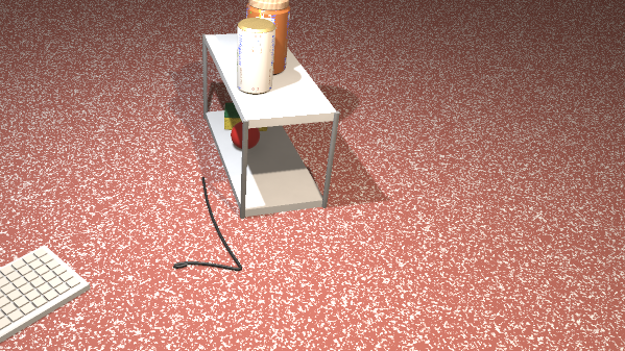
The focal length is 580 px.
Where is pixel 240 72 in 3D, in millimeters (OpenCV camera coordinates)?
(-129, -184, 1018)

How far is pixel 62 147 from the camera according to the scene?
1.207m

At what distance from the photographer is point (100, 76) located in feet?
4.928

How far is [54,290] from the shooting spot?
0.858 meters

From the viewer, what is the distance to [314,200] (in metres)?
1.111

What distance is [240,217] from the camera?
1068mm

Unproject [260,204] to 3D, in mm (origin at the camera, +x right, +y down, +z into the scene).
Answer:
(-99, 55, 1083)

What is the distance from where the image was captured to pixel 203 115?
4.460ft

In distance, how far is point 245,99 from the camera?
1018mm

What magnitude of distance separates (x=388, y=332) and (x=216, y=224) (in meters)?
0.362

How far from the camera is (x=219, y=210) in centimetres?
108.1

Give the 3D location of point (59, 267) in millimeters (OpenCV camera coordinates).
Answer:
(-405, 147, 894)

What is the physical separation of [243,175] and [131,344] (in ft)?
1.134

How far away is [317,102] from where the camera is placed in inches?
40.64
